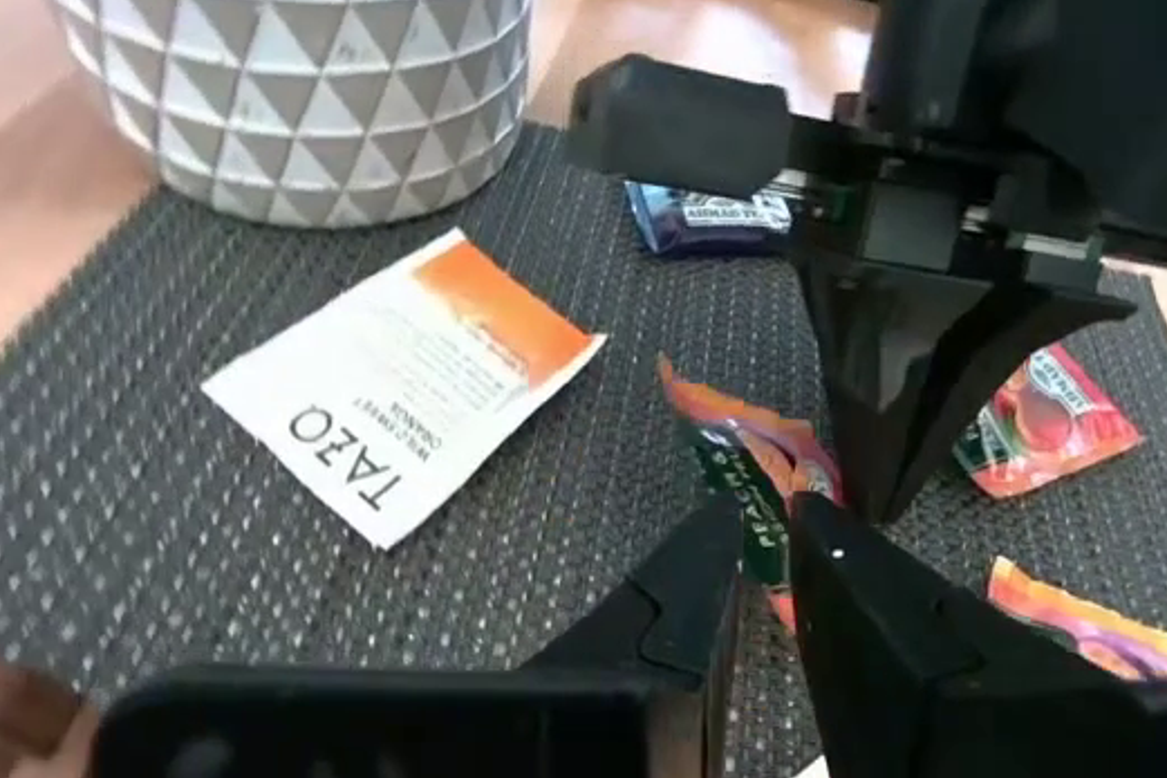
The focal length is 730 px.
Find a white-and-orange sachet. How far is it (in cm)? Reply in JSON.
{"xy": [411, 375], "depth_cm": 19.7}
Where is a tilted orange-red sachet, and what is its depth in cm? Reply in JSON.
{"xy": [744, 465], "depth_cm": 18.7}
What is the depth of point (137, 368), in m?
0.187
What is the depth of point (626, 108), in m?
0.126
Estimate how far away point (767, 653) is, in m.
0.180
